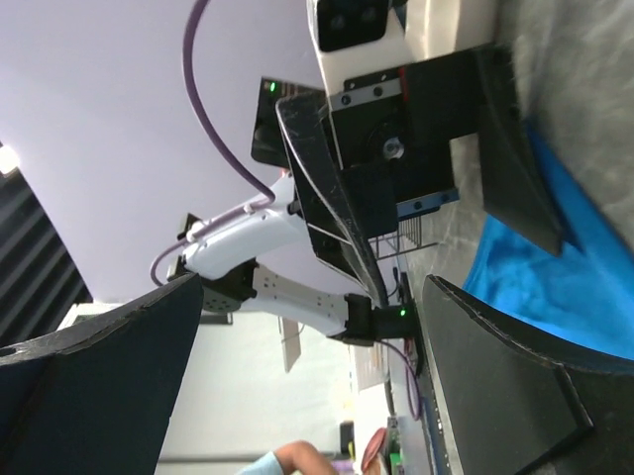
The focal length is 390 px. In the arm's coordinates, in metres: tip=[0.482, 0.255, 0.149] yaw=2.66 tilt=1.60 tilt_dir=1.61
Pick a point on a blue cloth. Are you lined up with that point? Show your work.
Blue cloth: pixel (576, 296)
Spot straight below the gripper: right of the picture
Error right in the picture ≈ 0.055 m, after correcting for the viewing angle (in raw pixels, the point is left of the landing spot)
Error up in the picture ≈ 0.004 m
Picture right, in the arm's axes = (cos(yaw), sin(yaw)) = (cos(2.66), sin(2.66)) = (-0.886, 0.463)
Picture up, in the arm's axes = (-sin(yaw), cos(yaw)) = (-0.463, -0.886)
Move = error right × picture right + error up × picture up = 0.055 × (-0.886, 0.463) + 0.004 × (-0.463, -0.886) = (-0.051, 0.022) m
Goal = tip + move = (0.482, 0.255) + (-0.051, 0.022) = (0.431, 0.277) m
Length of the move = √((-0.051)² + 0.022²) = 0.056 m
Lined up (within 0.02 m)? 0.056 ≥ 0.02, so no
